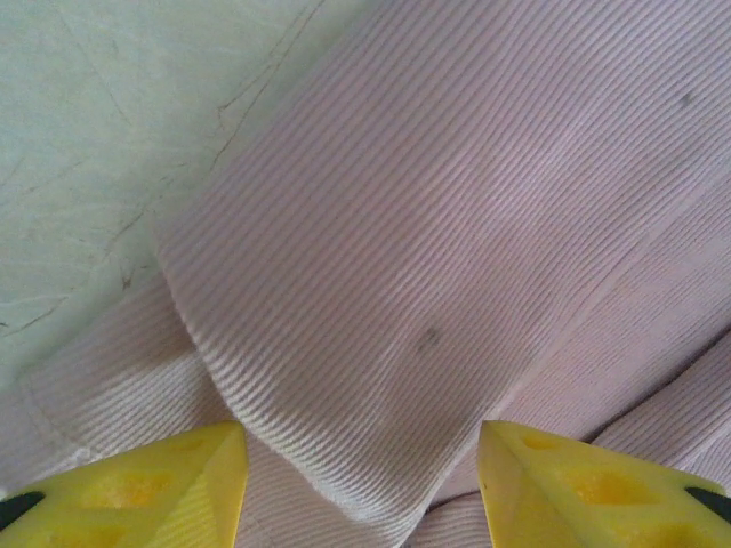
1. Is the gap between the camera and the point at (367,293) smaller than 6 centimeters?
Nope.
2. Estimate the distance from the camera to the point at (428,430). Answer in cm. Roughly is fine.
Approximately 10 centimeters.
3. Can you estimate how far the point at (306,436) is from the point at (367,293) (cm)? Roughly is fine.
Approximately 3 centimeters.
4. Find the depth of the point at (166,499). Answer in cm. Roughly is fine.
Approximately 6 centimeters.
